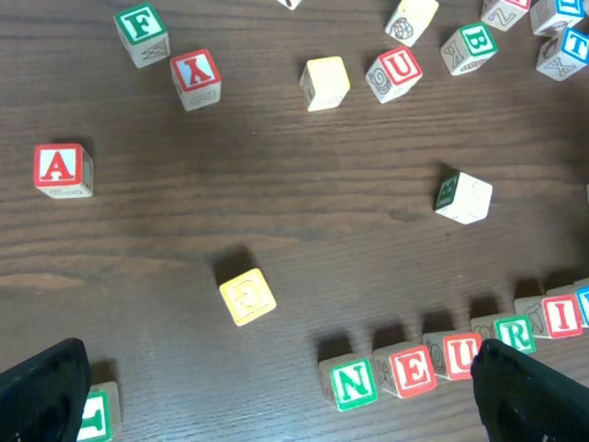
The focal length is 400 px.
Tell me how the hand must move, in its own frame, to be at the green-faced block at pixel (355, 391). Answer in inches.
right by 2.1 inches, down by 5.9 inches, forward by 4.8 inches
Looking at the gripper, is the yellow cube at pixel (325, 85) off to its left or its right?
right
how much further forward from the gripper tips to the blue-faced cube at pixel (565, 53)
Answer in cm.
32.2 centimetres
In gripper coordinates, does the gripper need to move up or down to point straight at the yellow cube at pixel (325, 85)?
up
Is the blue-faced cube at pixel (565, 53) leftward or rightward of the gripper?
right
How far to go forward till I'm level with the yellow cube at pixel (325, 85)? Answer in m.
0.257 metres
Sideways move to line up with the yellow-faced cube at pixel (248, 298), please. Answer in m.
left by 0.019 metres
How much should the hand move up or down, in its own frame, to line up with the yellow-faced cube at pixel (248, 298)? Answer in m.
down by 0.095 metres
